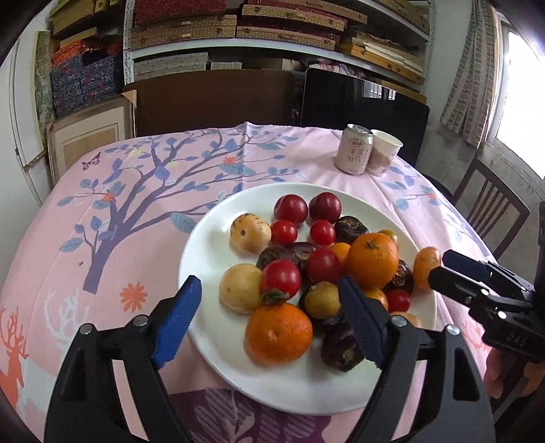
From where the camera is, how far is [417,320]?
130mm

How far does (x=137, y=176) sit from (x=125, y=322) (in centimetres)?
26.3

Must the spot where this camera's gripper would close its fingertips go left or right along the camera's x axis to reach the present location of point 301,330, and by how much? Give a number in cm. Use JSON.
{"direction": "right", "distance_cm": 2.2}

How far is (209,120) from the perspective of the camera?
0.949m

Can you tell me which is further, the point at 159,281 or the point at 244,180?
the point at 244,180

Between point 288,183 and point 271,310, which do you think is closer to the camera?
point 271,310

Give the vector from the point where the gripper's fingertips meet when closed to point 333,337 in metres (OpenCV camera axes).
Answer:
(0.047, 0.048, 0.002)

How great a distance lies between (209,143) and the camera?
0.410 metres

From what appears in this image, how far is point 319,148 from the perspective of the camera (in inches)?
17.74

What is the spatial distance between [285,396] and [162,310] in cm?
9.9

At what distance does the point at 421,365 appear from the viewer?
134 mm

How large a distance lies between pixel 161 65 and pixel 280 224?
110.8cm

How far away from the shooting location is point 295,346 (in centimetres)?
12.0

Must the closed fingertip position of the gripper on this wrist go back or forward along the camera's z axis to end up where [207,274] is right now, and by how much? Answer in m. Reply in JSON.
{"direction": "forward", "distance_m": 0.050}

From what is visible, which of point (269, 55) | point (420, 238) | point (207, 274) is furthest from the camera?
point (269, 55)

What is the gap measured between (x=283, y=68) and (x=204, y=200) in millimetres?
1018

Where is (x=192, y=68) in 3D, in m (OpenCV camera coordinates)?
(-0.389, -0.795, 0.796)

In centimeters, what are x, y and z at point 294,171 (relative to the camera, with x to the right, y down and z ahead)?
(4.4, -9.3, 36.0)

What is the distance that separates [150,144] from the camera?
0.398 m

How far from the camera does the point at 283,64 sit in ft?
2.892

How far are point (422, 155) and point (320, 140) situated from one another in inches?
52.04

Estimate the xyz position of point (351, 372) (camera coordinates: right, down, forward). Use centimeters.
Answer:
(6.7, 12.2, 13.1)

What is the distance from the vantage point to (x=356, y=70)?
989 mm

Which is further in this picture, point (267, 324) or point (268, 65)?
point (268, 65)

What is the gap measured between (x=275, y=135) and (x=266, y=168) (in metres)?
0.159

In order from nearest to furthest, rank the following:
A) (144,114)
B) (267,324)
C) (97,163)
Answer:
(267,324) < (97,163) < (144,114)

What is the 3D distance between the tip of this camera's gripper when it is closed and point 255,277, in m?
0.026
